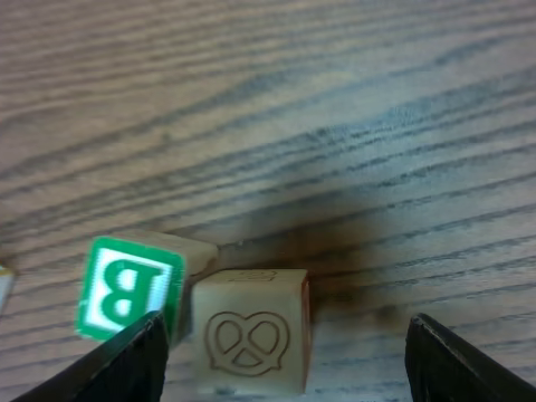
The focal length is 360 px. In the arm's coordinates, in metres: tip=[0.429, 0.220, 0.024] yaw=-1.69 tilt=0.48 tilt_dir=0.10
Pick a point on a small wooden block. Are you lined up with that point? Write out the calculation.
Small wooden block: pixel (145, 264)
Going straight down, the gripper lands at: (284, 332)
Gap right in the image ≈ -0.040 m
Gap up in the image ≈ 0.016 m
Image right, in the arm's axes = (cos(yaw), sin(yaw)) = (cos(-1.69), sin(-1.69)) = (-0.119, -0.993)
Image up, in the arm's axes = (-sin(yaw), cos(yaw)) = (0.993, -0.119)
Move = gap right · image right + gap up · image up = -0.040 · (-0.119, -0.993) + 0.016 · (0.993, -0.119) = (0.021, 0.038) m
Goal = tip + move = (0.429, 0.220) + (0.021, 0.038) = (0.450, 0.258) m
Distance to move = √(0.021² + 0.038²) = 0.043 m
Lined up (within 0.02 m)? 0.043 ≥ 0.02, so no
